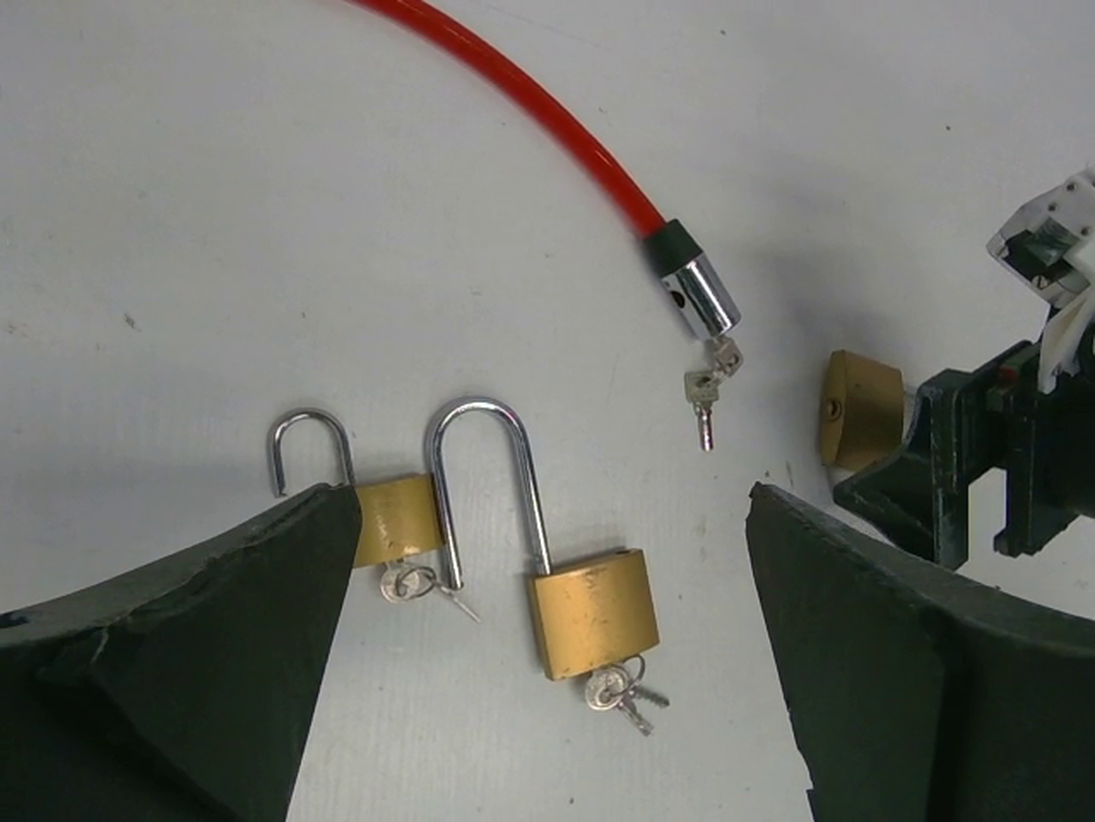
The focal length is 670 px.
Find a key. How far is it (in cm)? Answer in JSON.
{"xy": [702, 384], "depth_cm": 34.7}
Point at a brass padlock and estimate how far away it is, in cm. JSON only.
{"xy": [594, 624], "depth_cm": 29.4}
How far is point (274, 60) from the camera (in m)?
0.272
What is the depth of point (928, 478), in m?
0.310
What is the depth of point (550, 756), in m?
0.297
